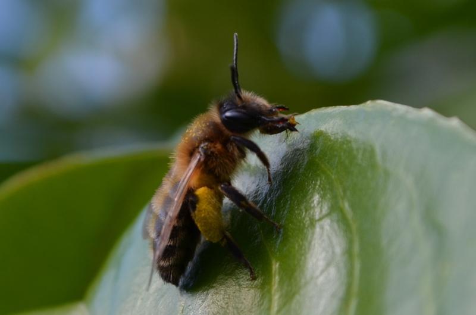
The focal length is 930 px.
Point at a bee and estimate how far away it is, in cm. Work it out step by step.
Location: (210, 178)
Edges: (149, 283), (237, 35)
Size in the image = √((237 − 149)² + (283 − 35)²) = 263 px
Real size ≈ 1.3 cm
Depth = focal length × real size / size in the image = 930 × 1.3 / 263 = 4.6 cm
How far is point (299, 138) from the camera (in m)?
0.042
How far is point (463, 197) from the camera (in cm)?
3.4
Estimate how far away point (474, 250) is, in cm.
3.3
